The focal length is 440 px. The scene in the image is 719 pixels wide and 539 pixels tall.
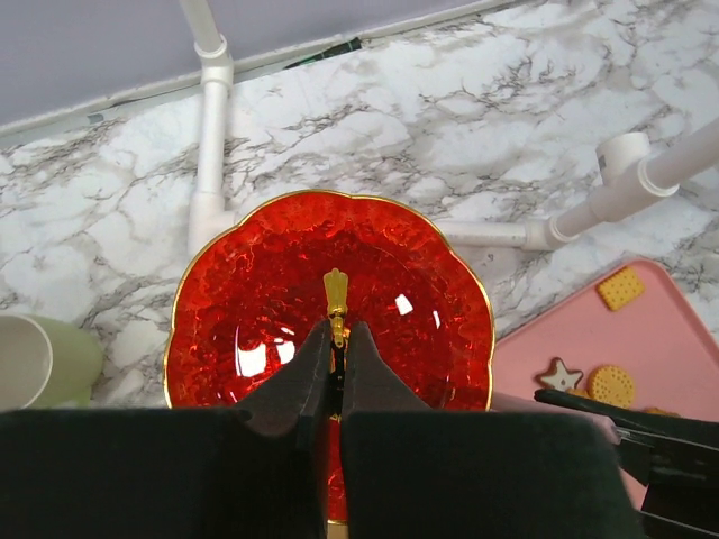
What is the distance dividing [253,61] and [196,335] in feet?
1.391

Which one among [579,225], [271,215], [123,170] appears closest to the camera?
[271,215]

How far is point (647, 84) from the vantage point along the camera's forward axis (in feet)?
1.763

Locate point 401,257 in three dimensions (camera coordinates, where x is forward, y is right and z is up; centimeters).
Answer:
(21.5, 1.9, 0.8)

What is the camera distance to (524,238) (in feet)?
1.513

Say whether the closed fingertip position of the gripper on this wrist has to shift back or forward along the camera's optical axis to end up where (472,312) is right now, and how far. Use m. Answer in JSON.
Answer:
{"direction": "forward", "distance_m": 0.057}

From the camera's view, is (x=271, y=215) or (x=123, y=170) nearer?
(x=271, y=215)

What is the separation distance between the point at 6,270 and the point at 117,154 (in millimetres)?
164

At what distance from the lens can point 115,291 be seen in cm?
45.2

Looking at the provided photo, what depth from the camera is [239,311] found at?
0.205m

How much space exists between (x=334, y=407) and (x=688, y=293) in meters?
0.530

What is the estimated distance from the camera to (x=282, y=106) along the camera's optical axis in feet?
1.650

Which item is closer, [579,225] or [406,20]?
[579,225]

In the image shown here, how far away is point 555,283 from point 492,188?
0.127 metres

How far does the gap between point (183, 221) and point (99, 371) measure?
6.69 inches

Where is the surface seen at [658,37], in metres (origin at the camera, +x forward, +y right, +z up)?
(0.552, 0.375, 0.301)

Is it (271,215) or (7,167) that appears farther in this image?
(7,167)

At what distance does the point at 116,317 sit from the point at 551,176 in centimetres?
49.8

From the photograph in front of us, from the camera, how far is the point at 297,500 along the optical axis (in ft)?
0.206

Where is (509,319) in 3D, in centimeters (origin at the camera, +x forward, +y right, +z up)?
(47.0, 15.6, -4.8)

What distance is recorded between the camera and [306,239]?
0.215m

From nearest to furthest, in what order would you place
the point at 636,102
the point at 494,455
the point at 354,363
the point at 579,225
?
the point at 494,455, the point at 354,363, the point at 579,225, the point at 636,102

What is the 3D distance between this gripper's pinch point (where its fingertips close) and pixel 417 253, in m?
0.080

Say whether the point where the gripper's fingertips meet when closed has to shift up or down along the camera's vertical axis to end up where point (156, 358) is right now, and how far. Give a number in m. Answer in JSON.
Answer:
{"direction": "down", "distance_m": 0.066}

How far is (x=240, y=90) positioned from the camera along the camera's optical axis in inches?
19.81

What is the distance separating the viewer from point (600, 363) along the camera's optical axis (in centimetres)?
46.4

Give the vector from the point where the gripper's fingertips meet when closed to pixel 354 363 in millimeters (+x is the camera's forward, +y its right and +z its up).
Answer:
(-46, 5, -2)
